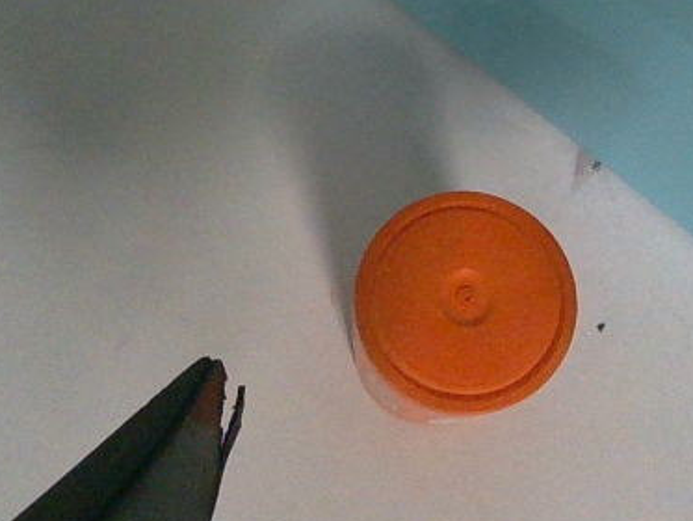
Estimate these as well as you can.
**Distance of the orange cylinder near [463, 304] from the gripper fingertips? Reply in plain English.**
The Euclidean distance from the gripper fingertips to the orange cylinder near [463, 304] is 5 centimeters.

